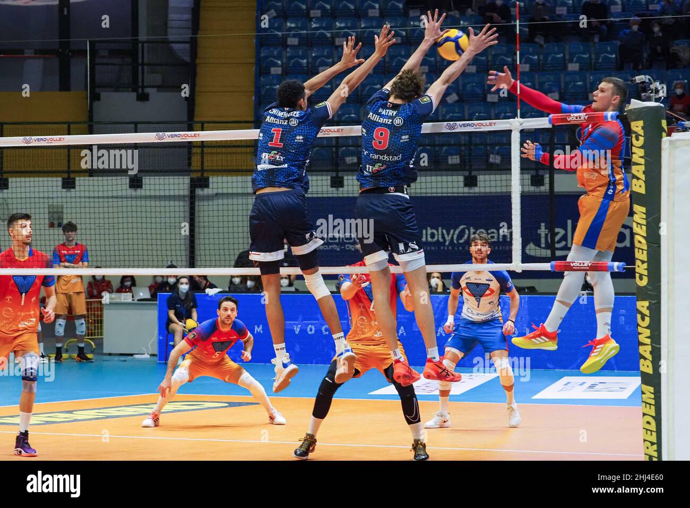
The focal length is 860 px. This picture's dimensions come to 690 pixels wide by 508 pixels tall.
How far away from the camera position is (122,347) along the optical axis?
18.9 m

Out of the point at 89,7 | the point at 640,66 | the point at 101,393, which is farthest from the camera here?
the point at 89,7

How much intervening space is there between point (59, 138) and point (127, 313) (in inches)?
379

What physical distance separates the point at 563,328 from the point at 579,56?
23.5ft

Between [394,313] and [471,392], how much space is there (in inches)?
232

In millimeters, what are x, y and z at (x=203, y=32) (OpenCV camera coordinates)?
(-3801, -5954, 23062)

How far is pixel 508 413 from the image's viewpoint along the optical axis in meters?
11.4

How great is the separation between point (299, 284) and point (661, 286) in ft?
47.6

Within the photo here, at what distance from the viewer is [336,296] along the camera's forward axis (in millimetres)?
17844

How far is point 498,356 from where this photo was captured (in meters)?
11.4

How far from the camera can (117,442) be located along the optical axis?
1043cm

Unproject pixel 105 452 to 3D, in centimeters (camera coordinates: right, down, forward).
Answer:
(-271, 225, 973)

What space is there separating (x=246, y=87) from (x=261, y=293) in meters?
6.99

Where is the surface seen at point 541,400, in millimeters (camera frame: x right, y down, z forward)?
(3131, 2335, 13703)

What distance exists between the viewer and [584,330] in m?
16.5

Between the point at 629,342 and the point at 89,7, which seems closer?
the point at 629,342

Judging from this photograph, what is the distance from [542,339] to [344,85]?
307 centimetres

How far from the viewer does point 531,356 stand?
17016 mm

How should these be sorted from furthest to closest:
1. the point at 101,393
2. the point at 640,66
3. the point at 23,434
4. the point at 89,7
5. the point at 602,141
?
the point at 89,7 > the point at 640,66 > the point at 101,393 > the point at 23,434 > the point at 602,141

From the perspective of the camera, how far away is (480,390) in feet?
49.2

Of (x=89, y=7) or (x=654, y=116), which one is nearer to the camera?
(x=654, y=116)

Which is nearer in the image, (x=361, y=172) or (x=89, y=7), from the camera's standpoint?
(x=361, y=172)

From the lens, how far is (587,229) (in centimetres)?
806
